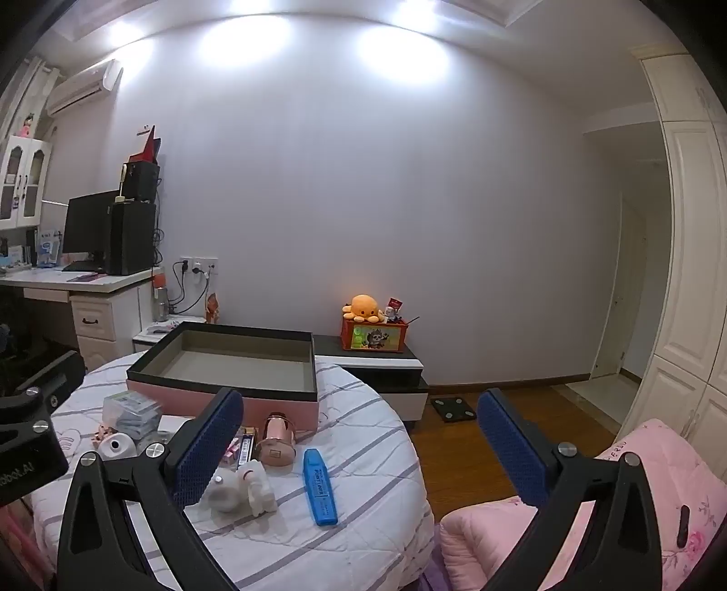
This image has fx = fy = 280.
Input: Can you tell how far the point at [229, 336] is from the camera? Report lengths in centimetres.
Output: about 52.1 centimetres
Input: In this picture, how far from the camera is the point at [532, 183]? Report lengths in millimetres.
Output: about 1580 millimetres
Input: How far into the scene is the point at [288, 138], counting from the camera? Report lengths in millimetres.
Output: about 1283 millimetres
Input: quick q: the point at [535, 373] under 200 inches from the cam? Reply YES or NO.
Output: YES
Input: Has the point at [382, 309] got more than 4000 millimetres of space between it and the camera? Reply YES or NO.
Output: NO
